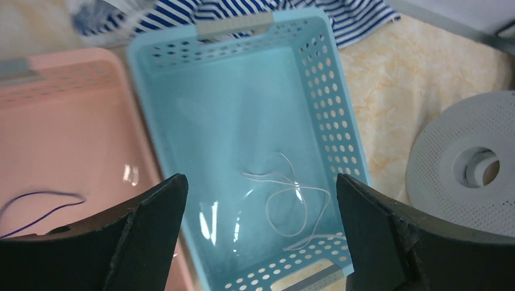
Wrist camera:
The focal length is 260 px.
If this image were split down the middle into two tiles, which tile would hold the spool, left or right?
A) right
B) left
A
Does a rightward nudge carry the spool away from the centre or toward the centre of the image?
A) away from the centre
B) toward the centre
A
